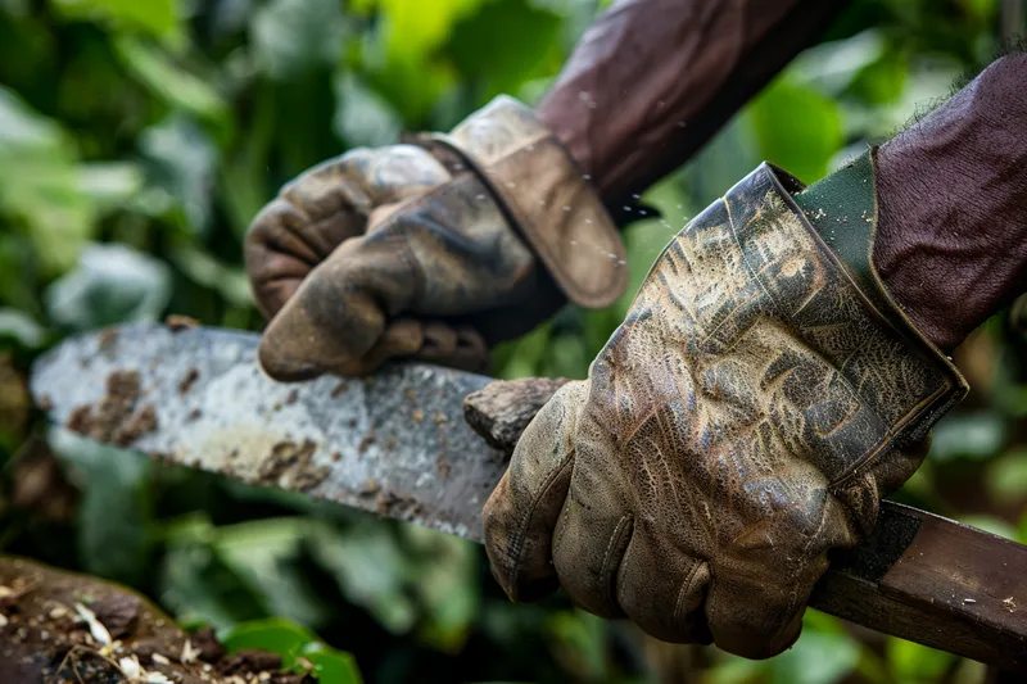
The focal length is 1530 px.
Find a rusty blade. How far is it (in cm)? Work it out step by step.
Pixel: (279, 421)
Edge pixels: (36, 367), (502, 471)
Apparent span = sqrt((502 - 36)**2 + (471 - 367)**2) = 477 px
Actual span ~ 20.5 cm
Depth = focal length * actual span / apparent span = 1530 * 20.5 / 477 = 65.8 cm
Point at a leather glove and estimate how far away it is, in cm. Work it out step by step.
Pixel: (723, 434)
Edge pixels: (577, 603), (873, 203)
Apparent span = sqrt((873 - 577)**2 + (603 - 203)**2) = 498 px
Actual span ~ 16.0 cm
Depth = focal length * actual span / apparent span = 1530 * 16.0 / 498 = 49.2 cm
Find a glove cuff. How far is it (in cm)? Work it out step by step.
Pixel: (841, 320)
Edge pixels: (764, 163), (903, 445)
Apparent span = sqrt((903 - 764)**2 + (445 - 163)**2) = 314 px
Actual span ~ 10.0 cm
Depth = focal length * actual span / apparent span = 1530 * 10.0 / 314 = 48.7 cm
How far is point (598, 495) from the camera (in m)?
0.507
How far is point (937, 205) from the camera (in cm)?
49.5
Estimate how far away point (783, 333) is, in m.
0.491
